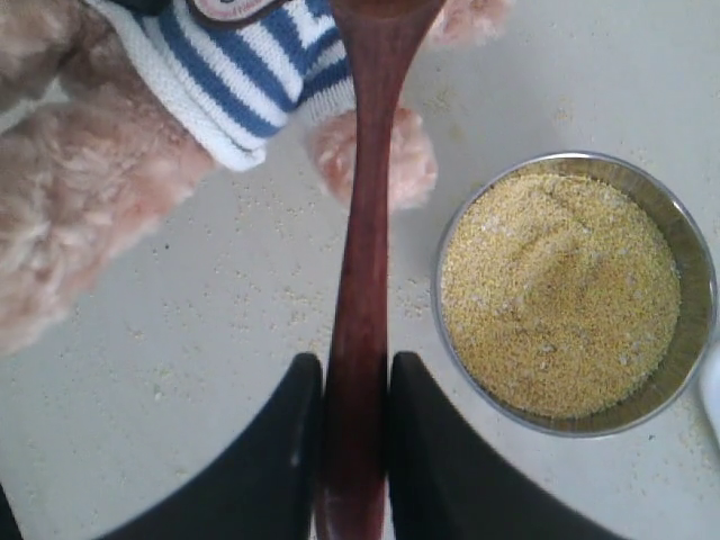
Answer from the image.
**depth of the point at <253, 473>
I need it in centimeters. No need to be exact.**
7 cm.

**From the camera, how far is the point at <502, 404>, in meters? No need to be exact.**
0.28 m.

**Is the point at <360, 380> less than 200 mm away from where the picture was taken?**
Yes.

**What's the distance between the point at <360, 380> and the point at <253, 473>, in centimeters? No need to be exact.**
3 cm.

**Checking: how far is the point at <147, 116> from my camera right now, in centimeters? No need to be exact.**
20 cm.

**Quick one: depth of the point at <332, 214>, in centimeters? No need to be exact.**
34 cm.

